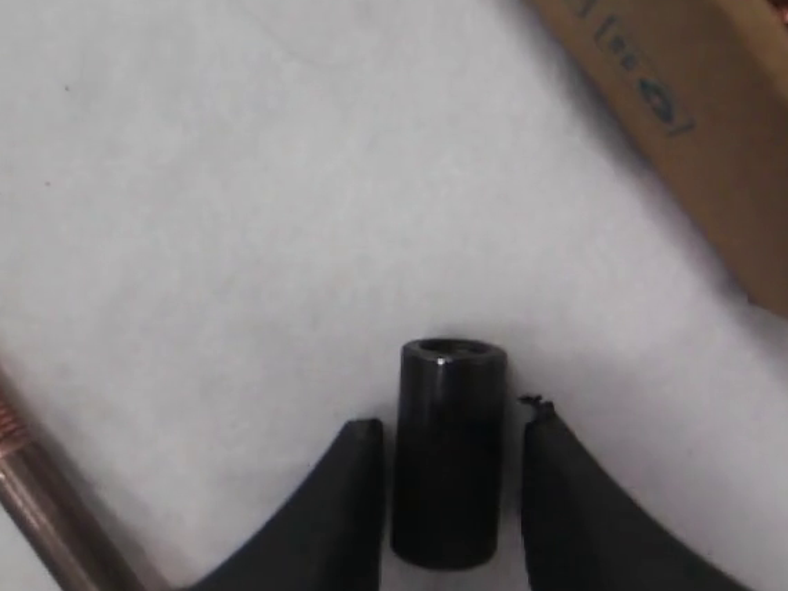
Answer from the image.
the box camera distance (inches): 4
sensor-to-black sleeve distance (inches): 4
